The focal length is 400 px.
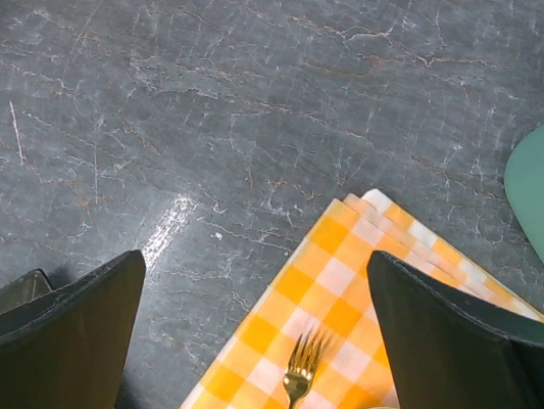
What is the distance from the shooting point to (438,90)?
0.362m

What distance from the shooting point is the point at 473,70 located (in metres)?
0.362

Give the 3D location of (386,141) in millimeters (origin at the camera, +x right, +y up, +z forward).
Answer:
(102, 56, 361)

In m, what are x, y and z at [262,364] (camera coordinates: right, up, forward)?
(-0.008, -0.138, 0.343)

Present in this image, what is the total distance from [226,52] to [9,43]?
0.749 ft

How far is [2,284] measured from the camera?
37.5cm

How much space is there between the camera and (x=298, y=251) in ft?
1.140

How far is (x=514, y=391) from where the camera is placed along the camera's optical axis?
6.6 centimetres

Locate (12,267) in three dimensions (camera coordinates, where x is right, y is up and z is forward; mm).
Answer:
(-251, -61, 376)

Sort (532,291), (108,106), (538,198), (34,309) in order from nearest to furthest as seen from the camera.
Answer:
1. (34,309)
2. (538,198)
3. (532,291)
4. (108,106)

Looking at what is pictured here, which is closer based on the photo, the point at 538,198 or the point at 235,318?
the point at 538,198

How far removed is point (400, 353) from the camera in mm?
118

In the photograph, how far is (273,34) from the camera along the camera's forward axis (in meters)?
0.379

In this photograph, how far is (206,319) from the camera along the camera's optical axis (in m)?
0.357

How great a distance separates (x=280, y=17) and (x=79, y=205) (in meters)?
0.263

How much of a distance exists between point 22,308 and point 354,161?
307 mm

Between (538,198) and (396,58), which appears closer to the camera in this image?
(538,198)

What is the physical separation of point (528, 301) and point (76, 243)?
1.332 ft

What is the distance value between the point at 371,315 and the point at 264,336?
93mm

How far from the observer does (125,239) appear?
0.370 metres

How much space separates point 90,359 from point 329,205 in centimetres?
27.8

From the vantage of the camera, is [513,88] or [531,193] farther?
[513,88]

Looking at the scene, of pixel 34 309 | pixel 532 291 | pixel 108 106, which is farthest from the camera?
pixel 108 106
